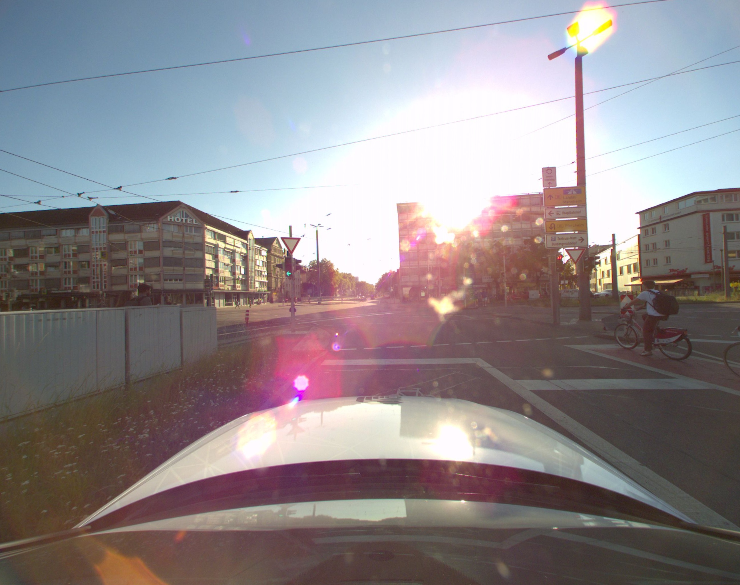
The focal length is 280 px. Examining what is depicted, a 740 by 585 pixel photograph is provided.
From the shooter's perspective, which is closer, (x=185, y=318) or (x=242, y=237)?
(x=185, y=318)

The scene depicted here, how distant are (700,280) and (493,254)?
30.8m

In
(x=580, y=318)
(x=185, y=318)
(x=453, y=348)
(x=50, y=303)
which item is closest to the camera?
(x=185, y=318)

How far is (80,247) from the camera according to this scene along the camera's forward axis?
5119cm

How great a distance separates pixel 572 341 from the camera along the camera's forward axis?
8230 mm

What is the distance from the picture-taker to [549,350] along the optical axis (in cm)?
717

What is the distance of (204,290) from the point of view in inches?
2049

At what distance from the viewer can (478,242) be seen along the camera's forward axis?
176 ft

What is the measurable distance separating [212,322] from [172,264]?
5639cm

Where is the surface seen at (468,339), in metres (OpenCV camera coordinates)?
(3.09, 1.58, 9.15)

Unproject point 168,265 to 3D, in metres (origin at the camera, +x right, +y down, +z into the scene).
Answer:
(-37.34, -4.47, 50.05)

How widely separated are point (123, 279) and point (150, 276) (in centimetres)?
539

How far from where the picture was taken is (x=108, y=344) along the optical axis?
3.70 m

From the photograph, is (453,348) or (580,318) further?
(580,318)

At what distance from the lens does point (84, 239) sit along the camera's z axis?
2004 inches

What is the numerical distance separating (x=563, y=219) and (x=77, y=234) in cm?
7507

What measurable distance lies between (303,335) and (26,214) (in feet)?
291

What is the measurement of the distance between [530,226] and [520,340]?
5211 cm

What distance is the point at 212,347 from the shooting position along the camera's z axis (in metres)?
5.40

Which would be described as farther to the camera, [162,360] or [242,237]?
[242,237]

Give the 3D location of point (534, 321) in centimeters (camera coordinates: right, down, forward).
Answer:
(793, 149, 1374)

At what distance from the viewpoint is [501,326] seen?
1223cm

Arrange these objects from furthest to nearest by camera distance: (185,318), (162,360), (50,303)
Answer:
(50,303) > (185,318) > (162,360)
